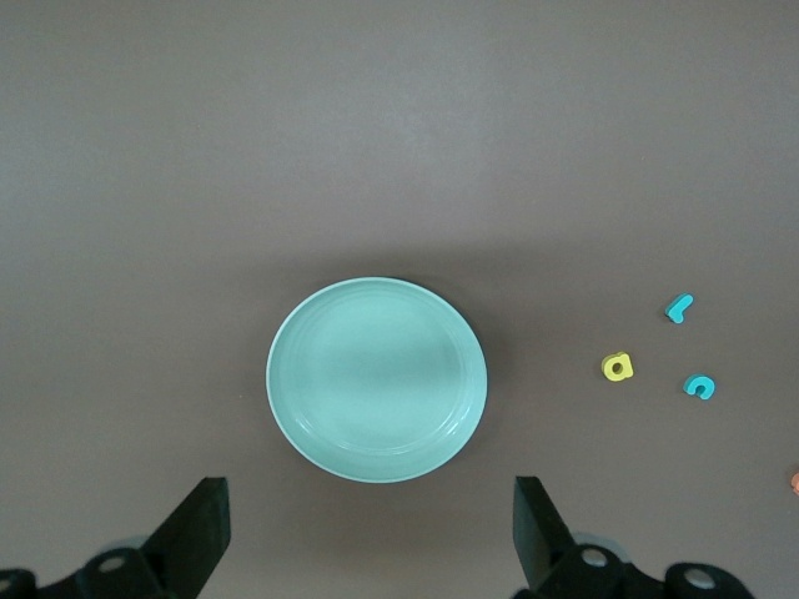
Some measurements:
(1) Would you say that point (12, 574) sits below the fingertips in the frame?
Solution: yes
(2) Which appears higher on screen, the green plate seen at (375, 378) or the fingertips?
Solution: the green plate seen at (375, 378)
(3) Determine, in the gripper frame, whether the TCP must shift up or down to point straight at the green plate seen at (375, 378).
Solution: down
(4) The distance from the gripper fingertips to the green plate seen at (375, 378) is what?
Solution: 29.0 cm
